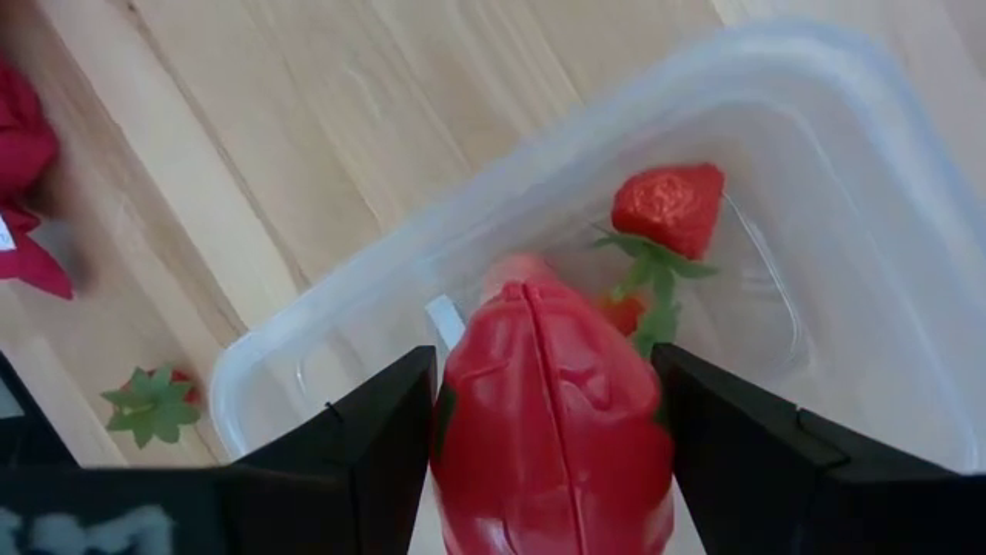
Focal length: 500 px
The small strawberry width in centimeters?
2.9
